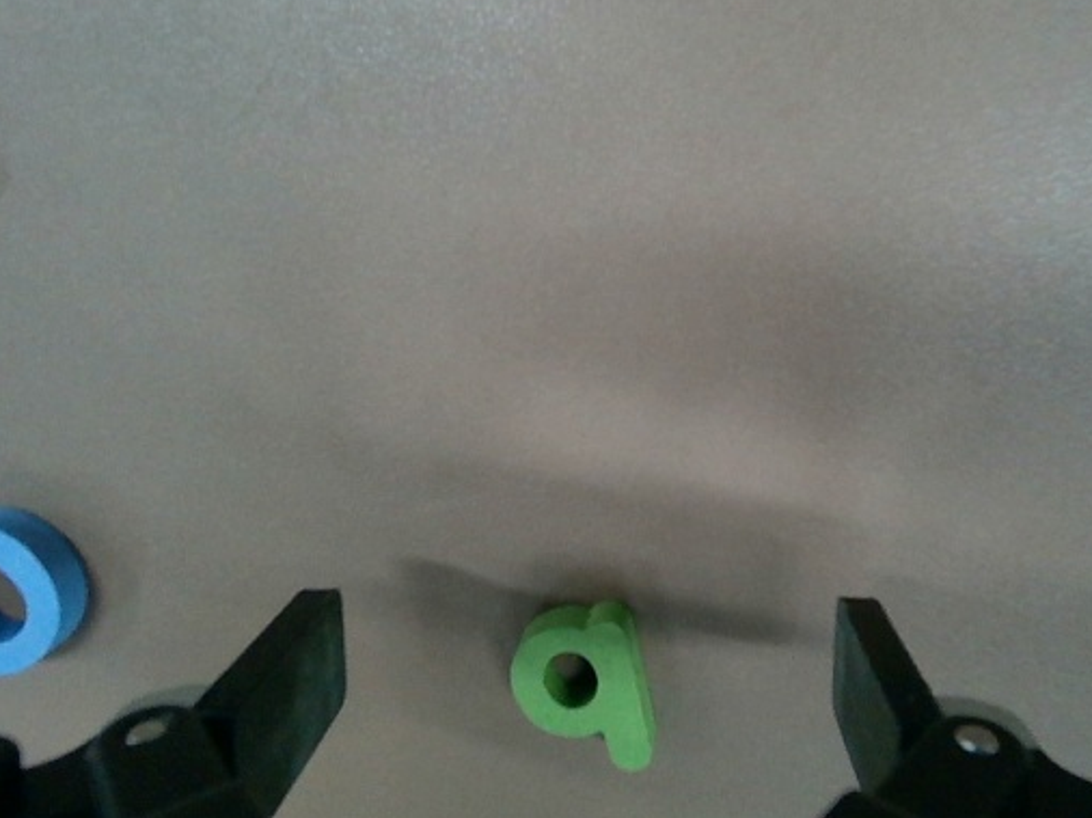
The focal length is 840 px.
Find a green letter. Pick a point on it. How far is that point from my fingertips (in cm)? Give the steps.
Where the fingertips would meet: at (591, 636), depth ~ 16.4 cm
Green letter: at (590, 678), depth ~ 16.6 cm
Forward = object depth - fingertip depth = 16.6 - 16.4 = 0.2 cm
Right of the fingertips ~ 0.0 cm
Down from the fingertips ~ 0.9 cm
Total distance = sqrt(forward**2 + right**2 + down**2) = sqrt(0.2**2 + 0.0**2 + 0.9**2) = 0.9 cm
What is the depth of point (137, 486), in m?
0.17
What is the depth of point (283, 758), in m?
0.13
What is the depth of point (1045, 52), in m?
0.14
